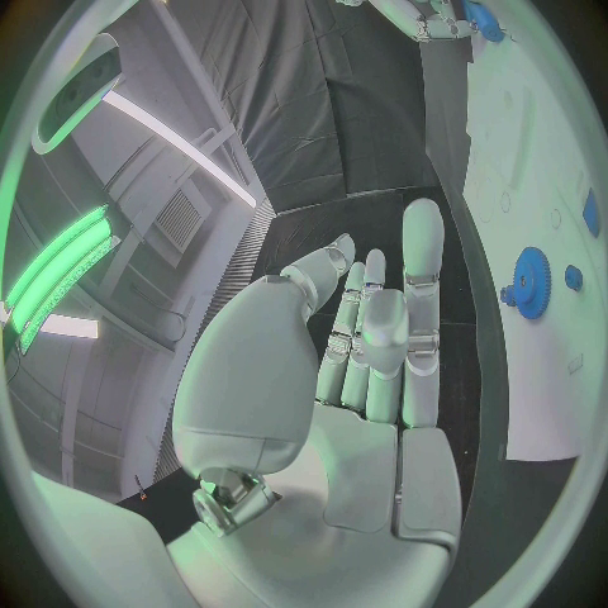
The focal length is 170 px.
How much is the distance from the point at (256, 223) to the point at (269, 186), in metres? 0.42 meters
How far off is the point at (256, 223) from whoever took this picture, in metres? 1.64 meters
How far from the camera would you say the point at (373, 240) is, in metres? 0.93 meters
Judging by depth only, is the point at (269, 209) nearer to the viewer than the point at (227, 286)? Write 1 for yes and 0 for no. 0
Given the point at (269, 186) and the point at (279, 141), return the one farther from the camera. the point at (269, 186)
Give an estimate of the distance between the point at (164, 424) and the point at (279, 141). [metres] 2.08 meters
Checking: how far is the point at (373, 240) from the point at (227, 286), in metres? 1.19 meters
